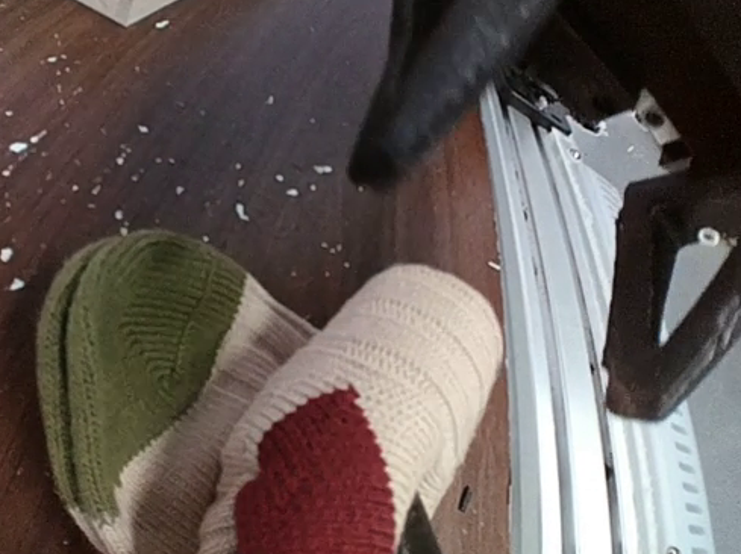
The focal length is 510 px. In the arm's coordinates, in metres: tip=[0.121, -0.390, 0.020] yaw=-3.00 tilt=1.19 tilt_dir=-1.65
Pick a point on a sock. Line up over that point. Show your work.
Sock: at (161, 339)
Where the gripper would land: (339, 509)
Gap right in the picture ≈ -0.040 m
Gap up in the picture ≈ 0.033 m
Picture right, in the arm's axes = (cos(yaw), sin(yaw)) = (cos(-3.00), sin(-3.00)) = (-0.990, -0.141)
Picture up, in the arm's axes = (-sin(yaw), cos(yaw)) = (0.141, -0.990)
Move = gap right * picture right + gap up * picture up = -0.040 * (-0.990, -0.141) + 0.033 * (0.141, -0.990) = (0.044, -0.027) m
Goal = tip + move = (0.121, -0.390) + (0.044, -0.027) = (0.165, -0.417) m
Distance to move = sqrt(0.044^2 + (-0.027)^2) = 0.052 m
Already lined up (within 0.02 m)? 0.052 >= 0.02, so no
